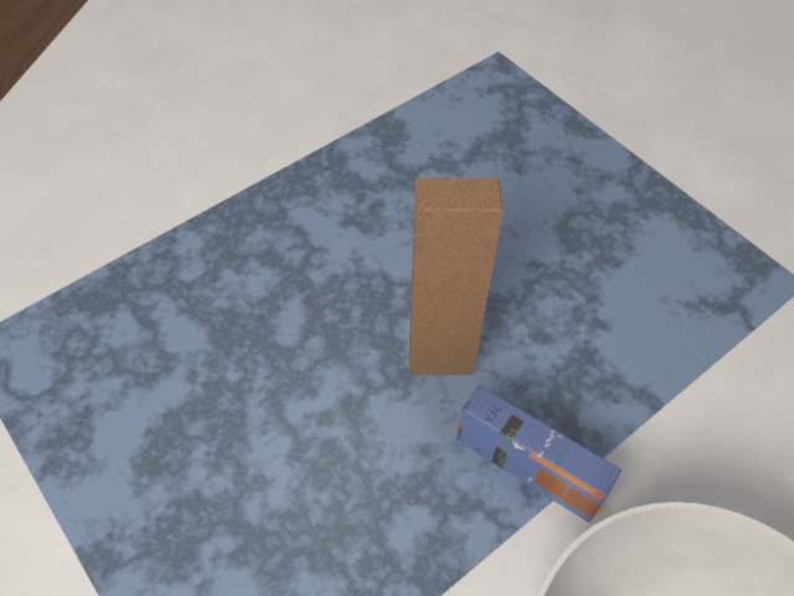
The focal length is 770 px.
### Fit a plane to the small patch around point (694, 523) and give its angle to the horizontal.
Around 84 deg.

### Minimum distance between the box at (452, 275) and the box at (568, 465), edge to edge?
Around 3 centimeters.

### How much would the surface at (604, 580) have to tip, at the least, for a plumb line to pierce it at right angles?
Around 70 deg.

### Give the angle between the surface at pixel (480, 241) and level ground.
Around 90 deg.

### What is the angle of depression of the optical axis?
Around 56 deg.

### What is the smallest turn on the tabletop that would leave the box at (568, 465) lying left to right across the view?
Around 35 deg.

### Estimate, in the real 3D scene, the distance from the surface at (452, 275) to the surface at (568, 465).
Around 11 centimeters.

